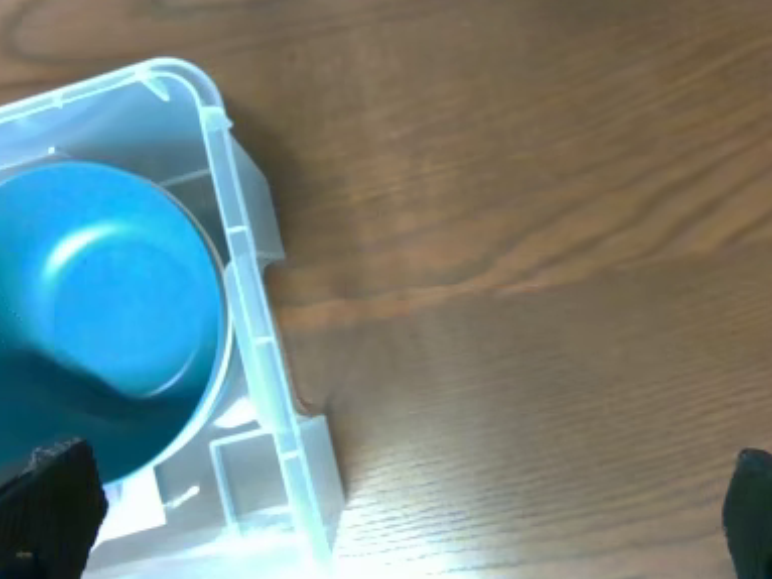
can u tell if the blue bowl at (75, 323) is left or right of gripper Left, no doubt.
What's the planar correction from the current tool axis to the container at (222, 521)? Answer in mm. The sideways and vertical offset from the gripper's axis to the container at (222, 521) is 116mm to the left and 252mm down.
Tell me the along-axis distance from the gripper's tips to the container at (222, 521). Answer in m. 0.23m.
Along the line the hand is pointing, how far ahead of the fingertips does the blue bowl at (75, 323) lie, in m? Roughly 0.27m.
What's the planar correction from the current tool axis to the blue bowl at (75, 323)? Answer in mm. It's 201mm to the left and 130mm down in the gripper's frame.
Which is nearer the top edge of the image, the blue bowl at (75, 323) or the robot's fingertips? The blue bowl at (75, 323) is nearer the top of the image than the robot's fingertips.
